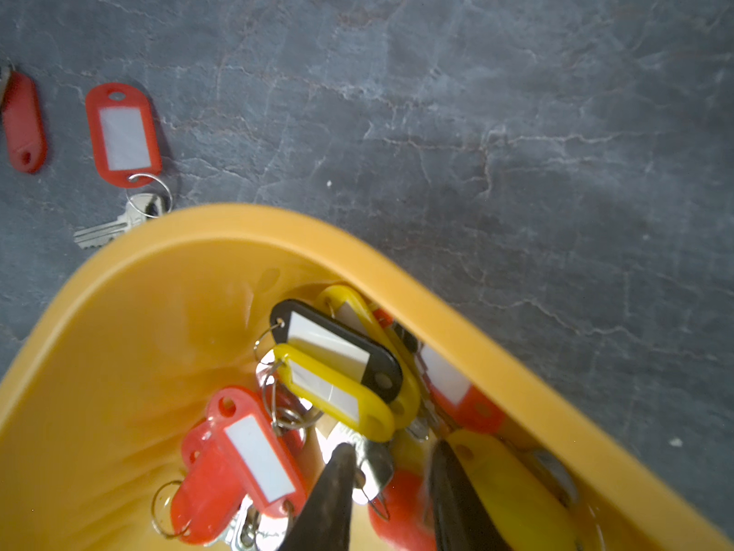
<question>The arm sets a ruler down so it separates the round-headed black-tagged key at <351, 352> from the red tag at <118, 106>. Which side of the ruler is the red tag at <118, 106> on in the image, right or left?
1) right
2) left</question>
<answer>2</answer>
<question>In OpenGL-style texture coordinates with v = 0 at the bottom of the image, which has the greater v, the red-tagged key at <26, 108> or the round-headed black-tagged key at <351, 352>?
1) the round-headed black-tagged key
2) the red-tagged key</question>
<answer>2</answer>
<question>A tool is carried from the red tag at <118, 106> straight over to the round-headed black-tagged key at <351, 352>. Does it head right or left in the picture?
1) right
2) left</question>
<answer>1</answer>
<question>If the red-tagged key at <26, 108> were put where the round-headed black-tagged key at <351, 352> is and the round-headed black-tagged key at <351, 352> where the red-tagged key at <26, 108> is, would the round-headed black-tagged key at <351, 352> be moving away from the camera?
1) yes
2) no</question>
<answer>1</answer>
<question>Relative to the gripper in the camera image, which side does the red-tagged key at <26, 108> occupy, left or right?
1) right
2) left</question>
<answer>2</answer>
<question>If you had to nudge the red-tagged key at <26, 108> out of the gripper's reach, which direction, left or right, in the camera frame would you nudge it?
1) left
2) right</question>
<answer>1</answer>
